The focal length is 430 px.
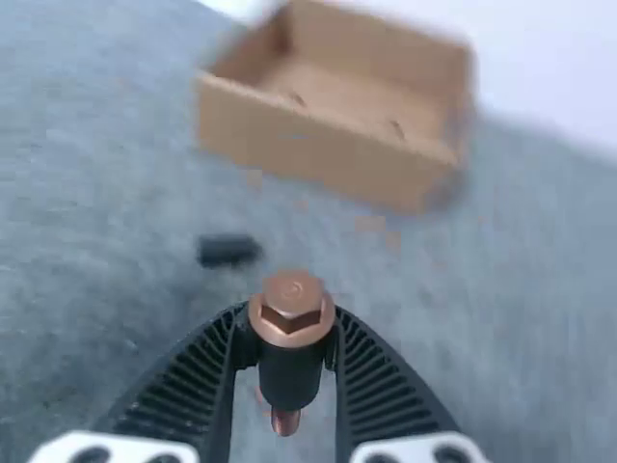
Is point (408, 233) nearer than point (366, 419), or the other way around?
point (366, 419)

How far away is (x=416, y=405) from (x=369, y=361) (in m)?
0.016

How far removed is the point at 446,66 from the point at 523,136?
0.337ft

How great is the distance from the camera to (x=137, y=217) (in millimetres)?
286

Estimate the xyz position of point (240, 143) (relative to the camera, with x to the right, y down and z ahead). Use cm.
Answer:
(-5.9, -6.8, 33.1)

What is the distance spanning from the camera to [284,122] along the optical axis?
0.304 metres

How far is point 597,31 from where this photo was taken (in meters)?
0.394

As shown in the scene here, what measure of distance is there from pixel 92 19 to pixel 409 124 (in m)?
0.319

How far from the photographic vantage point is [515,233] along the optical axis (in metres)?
0.328

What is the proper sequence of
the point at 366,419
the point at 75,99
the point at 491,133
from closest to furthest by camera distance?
1. the point at 366,419
2. the point at 75,99
3. the point at 491,133

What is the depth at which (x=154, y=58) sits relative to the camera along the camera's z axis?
39.7 cm

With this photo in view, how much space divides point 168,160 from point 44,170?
0.080 meters

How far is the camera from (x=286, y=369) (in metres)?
0.110

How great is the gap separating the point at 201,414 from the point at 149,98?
0.335 meters

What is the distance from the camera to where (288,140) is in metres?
0.317

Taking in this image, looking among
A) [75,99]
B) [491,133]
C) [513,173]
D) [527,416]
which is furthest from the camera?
[491,133]

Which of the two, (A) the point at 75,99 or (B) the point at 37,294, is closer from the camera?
(B) the point at 37,294

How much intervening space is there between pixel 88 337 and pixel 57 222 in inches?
3.32

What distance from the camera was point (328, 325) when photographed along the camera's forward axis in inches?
4.18

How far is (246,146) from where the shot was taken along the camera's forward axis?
1.091ft

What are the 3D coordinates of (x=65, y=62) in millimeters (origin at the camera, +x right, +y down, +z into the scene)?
(-216, -145, 372)

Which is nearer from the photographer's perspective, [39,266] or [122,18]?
[39,266]

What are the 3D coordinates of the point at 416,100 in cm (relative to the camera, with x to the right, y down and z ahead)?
(9.5, -12.7, 42.0)
